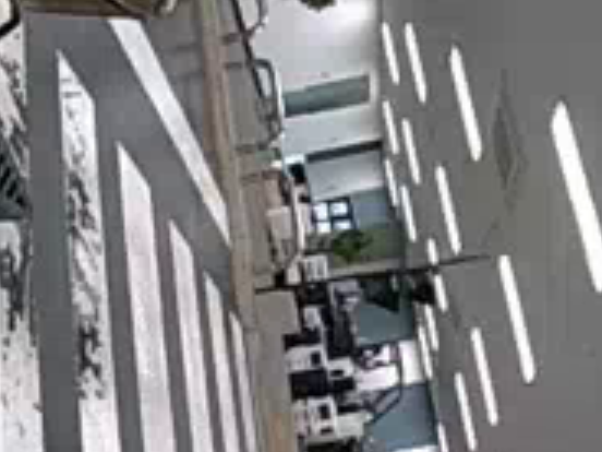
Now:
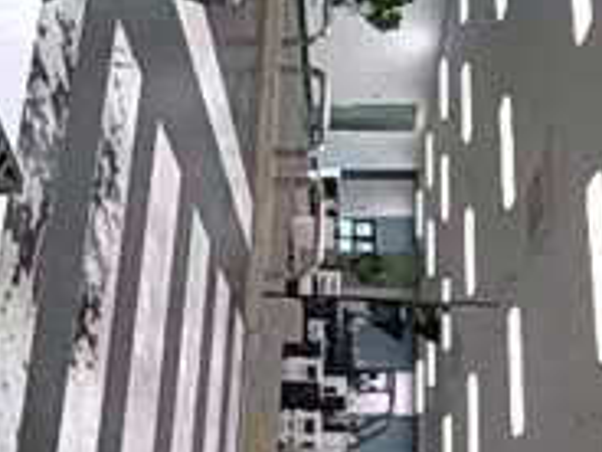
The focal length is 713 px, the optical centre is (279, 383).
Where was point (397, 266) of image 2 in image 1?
[379, 238]
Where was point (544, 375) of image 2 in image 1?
[545, 315]
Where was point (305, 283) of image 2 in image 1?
[293, 272]
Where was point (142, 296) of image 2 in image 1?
[136, 316]
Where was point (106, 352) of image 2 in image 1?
[112, 378]
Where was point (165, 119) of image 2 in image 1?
[123, 139]
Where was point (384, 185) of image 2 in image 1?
[350, 160]
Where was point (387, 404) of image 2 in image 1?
[396, 375]
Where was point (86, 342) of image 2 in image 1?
[91, 372]
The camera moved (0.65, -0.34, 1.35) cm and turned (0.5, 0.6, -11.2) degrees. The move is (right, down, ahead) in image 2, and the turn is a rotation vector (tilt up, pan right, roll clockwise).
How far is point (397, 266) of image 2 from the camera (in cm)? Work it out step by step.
In image 1: (379, 238)
Lens distortion: small
Without the rotation = (379, 238) rotated by (-0.5, -0.6, 11.2) degrees = (397, 266)
Parallax in x = 397 − 397 = 0 px, too small to triangulate
Estimated depth ≈ 725.5 cm
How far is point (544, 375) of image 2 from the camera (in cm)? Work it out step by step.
In image 1: (545, 315)
Lens distortion: small
Without the rotation = (545, 315) rotated by (-0.5, -0.6, 11.2) degrees = (544, 373)
Parallax in y = 373 − 375 = -2 px, too small to triangulate
Estimated depth ≈ 576.1 cm
